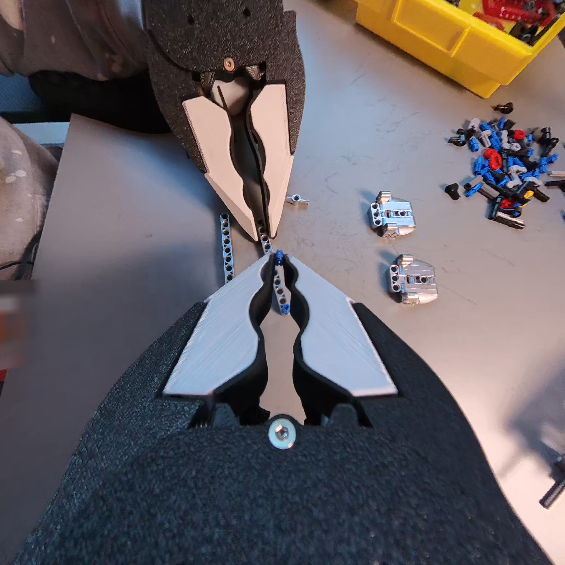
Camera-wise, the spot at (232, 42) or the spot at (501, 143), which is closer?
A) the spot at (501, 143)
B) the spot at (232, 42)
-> B)
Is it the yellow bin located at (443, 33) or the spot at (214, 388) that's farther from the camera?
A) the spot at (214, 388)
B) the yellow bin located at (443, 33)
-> B)
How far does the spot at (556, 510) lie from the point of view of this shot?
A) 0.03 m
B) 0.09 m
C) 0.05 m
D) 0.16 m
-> D)
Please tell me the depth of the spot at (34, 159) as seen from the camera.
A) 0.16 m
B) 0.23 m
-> B)
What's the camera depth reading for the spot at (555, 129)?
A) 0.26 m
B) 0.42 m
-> A)
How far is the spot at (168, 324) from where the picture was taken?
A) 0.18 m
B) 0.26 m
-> A)
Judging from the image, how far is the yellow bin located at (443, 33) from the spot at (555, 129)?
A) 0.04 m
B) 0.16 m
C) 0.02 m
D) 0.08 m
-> B)
